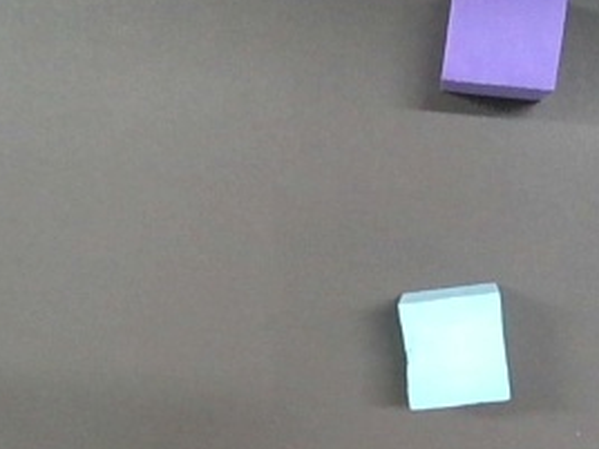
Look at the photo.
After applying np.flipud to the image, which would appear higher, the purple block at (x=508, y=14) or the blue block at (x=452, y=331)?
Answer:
The blue block
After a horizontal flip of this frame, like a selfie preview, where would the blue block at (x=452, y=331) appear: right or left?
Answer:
Left
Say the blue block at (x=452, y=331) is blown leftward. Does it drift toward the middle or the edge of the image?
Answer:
The middle
